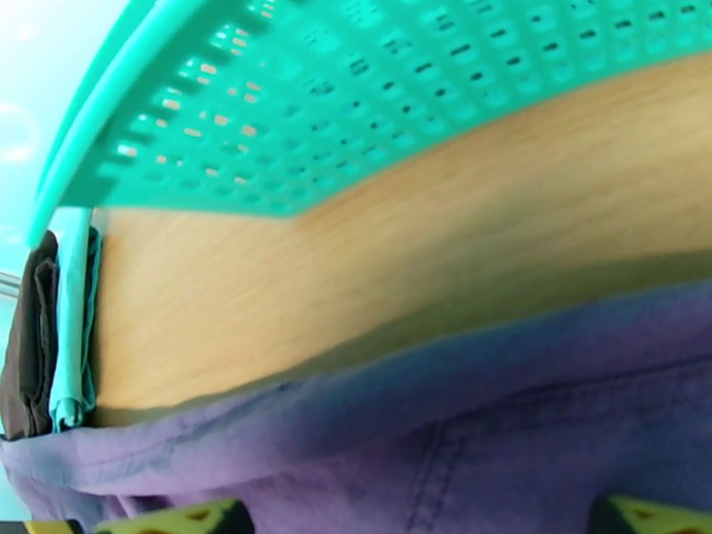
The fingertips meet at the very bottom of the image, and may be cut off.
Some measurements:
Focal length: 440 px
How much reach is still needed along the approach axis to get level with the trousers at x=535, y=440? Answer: 21 millimeters
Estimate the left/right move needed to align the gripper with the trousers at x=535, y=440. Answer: right by 27 millimeters
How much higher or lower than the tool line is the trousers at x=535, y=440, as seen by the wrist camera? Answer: up by 7 millimeters
